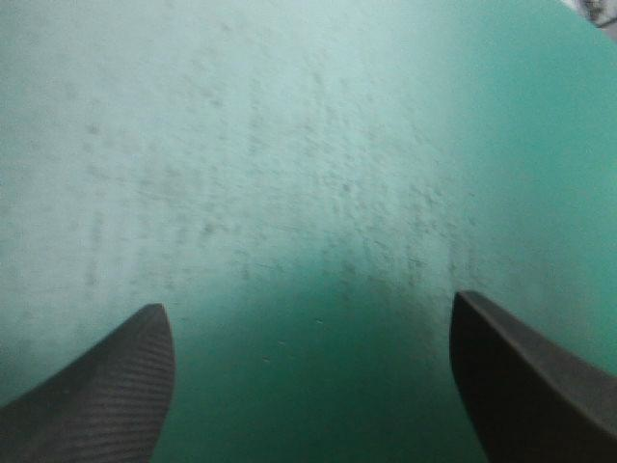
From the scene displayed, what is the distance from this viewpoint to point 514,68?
53.8 centimetres

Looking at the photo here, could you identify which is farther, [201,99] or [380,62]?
[380,62]

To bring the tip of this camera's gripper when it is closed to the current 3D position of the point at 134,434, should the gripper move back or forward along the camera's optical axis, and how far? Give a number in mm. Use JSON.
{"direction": "back", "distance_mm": 23}

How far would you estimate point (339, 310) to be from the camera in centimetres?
30.6

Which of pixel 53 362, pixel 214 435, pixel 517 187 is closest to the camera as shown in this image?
pixel 53 362

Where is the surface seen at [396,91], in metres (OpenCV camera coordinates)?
(0.077, -0.097, 0.398)

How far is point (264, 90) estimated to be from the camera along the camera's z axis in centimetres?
31.2

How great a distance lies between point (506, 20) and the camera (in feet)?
1.82

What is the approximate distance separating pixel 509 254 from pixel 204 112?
1.028 ft

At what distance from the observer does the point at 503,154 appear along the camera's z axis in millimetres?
481

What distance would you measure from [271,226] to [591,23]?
27.79 inches

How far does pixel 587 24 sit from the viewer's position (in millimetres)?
727

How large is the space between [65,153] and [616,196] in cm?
66.0

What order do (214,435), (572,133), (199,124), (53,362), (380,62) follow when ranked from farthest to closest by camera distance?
1. (572,133)
2. (380,62)
3. (199,124)
4. (214,435)
5. (53,362)

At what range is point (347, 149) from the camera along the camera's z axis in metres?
0.35

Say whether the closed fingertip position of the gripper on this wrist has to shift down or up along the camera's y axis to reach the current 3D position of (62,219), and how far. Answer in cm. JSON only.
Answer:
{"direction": "up", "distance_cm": 2.6}

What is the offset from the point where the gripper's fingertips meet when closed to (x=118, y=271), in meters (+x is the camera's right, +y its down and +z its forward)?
(-0.091, -0.001, 0.109)

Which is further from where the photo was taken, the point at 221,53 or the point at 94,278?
the point at 221,53

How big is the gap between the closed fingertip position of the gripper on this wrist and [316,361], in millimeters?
176

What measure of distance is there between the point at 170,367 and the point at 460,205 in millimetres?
345

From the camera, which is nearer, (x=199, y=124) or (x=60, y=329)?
(x=60, y=329)

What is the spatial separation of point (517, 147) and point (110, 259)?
1.395ft

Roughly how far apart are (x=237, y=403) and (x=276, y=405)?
0.96 inches

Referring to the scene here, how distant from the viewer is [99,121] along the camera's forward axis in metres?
0.24

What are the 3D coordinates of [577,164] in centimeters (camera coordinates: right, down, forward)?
(32.9, -5.2, 58.1)

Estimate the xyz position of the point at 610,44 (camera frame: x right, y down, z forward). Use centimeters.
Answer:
(48.9, -26.1, 76.9)

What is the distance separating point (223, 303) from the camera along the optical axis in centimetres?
25.8
